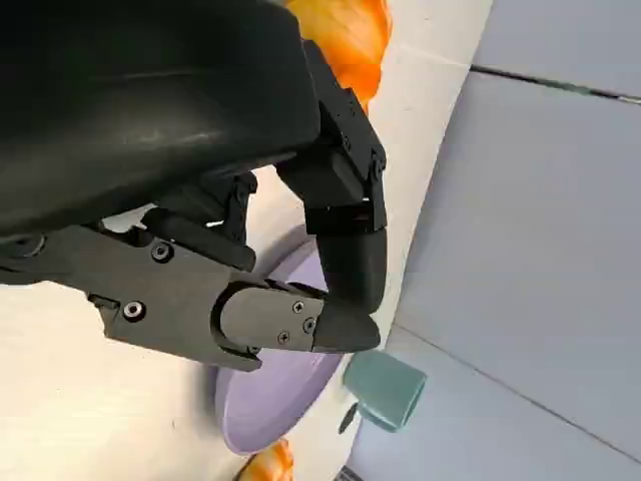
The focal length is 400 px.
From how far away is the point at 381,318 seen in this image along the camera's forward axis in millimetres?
580

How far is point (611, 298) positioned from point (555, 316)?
0.07m

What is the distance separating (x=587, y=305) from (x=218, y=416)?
449 millimetres

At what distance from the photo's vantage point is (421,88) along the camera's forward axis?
38.0 cm

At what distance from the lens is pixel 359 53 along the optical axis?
0.20 metres

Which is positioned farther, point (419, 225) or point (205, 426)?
point (419, 225)

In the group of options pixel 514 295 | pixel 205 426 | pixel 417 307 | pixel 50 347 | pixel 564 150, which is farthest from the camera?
pixel 417 307

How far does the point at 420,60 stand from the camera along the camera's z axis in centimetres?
35.2

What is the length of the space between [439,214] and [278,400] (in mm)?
334

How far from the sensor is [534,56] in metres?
0.45

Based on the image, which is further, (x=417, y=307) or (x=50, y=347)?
(x=417, y=307)

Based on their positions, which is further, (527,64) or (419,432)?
(419,432)

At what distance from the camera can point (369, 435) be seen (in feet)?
2.42

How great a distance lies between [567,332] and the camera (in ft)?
1.62

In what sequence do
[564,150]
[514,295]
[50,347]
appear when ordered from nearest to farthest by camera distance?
[50,347]
[564,150]
[514,295]

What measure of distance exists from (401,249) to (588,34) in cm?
31.5

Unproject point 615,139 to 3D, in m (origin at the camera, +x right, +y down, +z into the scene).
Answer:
(0.312, -0.111, 0.421)

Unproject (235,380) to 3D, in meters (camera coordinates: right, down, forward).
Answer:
(-0.066, 0.102, 0.288)

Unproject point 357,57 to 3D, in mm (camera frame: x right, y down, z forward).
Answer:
(15, -92, 195)

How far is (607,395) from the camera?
0.48 m

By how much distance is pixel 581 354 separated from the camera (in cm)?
49.1

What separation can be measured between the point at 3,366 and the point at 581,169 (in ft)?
1.72

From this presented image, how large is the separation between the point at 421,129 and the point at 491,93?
132mm
